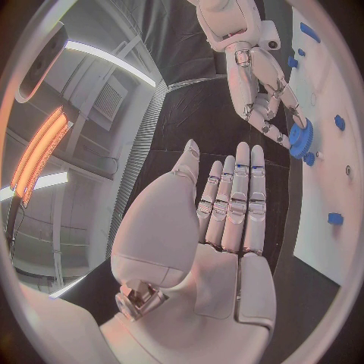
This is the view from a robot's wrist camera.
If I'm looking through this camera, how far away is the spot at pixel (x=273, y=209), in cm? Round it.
It's roughly 52 centimeters from the lens.
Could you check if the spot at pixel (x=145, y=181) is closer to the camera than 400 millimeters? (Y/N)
N
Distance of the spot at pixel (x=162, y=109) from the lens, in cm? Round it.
Around 123 centimeters.
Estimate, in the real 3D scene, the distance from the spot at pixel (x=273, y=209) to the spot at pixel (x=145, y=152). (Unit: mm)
approx 1324 millimeters
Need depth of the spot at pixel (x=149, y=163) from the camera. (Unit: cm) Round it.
That's 110 centimeters.
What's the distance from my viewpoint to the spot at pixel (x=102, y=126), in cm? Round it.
Its depth is about 155 centimeters.
